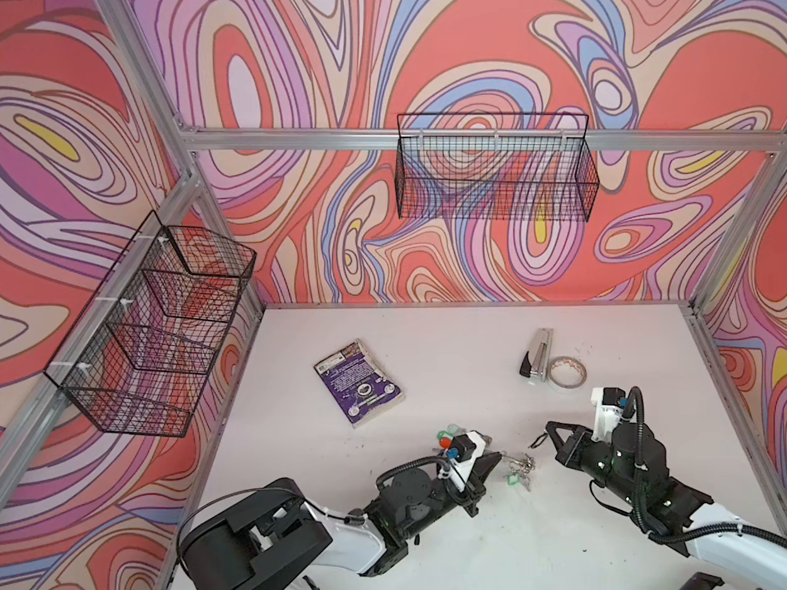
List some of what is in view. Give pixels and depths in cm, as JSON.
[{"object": "clear tape roll", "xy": [567, 374], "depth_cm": 109.2}, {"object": "silver black stapler", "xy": [534, 365], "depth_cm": 108.3}]
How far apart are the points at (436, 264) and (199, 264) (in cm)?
54.0
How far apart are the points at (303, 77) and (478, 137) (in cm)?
34.3
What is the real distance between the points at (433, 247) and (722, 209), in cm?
69.0
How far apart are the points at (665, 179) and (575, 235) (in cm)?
22.8
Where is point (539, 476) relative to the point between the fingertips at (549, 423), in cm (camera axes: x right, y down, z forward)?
-0.1, 12.4, 10.2
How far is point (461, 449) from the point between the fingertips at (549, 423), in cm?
21.7
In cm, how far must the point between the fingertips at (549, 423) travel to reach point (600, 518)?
22.3
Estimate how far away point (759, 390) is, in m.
1.04
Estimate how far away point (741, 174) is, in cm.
101.2
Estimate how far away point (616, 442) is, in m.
0.64
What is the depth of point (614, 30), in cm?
81.9
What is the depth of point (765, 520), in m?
0.89
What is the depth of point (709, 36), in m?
0.82
